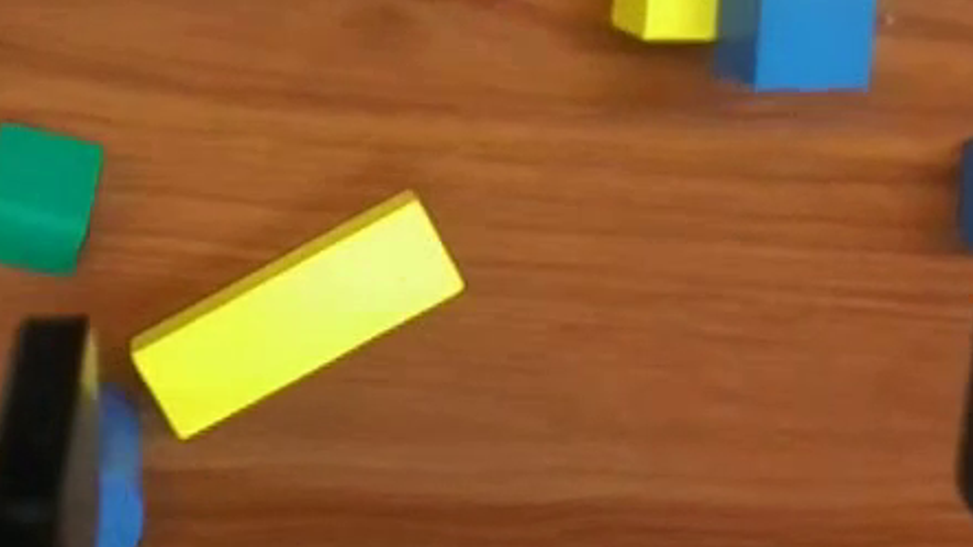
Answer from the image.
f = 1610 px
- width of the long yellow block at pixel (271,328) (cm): 3.3
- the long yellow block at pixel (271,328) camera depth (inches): 17.7
